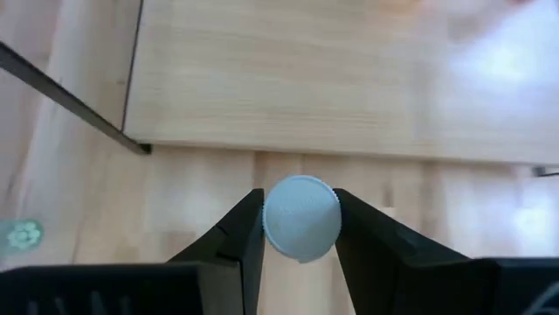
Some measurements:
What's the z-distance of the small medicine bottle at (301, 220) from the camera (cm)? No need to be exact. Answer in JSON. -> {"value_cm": 9}
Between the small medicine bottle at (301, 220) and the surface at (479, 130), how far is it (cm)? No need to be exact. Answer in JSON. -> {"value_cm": 23}
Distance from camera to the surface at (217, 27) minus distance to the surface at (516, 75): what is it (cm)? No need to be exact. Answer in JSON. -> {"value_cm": -4}
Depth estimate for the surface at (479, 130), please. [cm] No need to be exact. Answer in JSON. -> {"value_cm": 25}
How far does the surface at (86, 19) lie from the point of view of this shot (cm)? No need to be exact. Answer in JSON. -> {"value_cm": 25}
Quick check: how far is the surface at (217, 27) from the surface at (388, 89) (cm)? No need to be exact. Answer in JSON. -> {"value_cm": 15}
